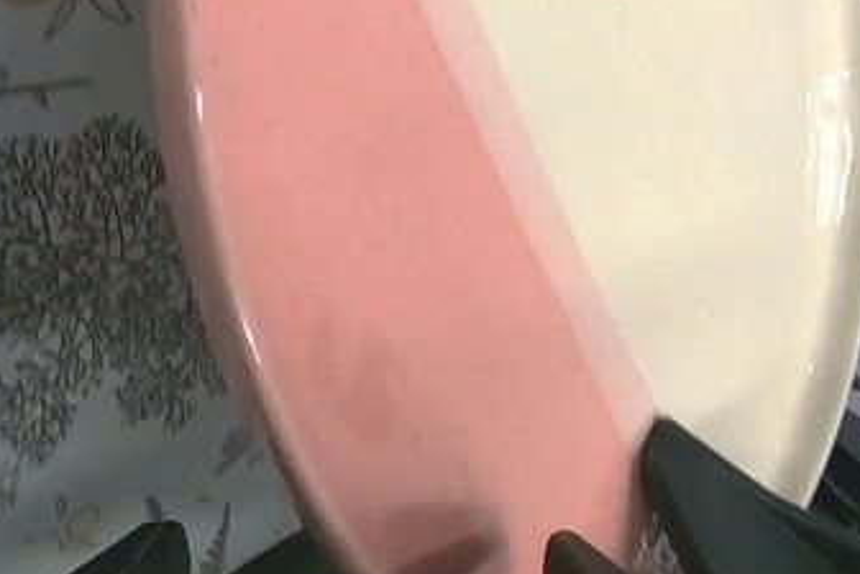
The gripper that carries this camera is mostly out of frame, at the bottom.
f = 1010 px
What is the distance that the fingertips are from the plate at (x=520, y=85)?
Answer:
approx 74 millimeters
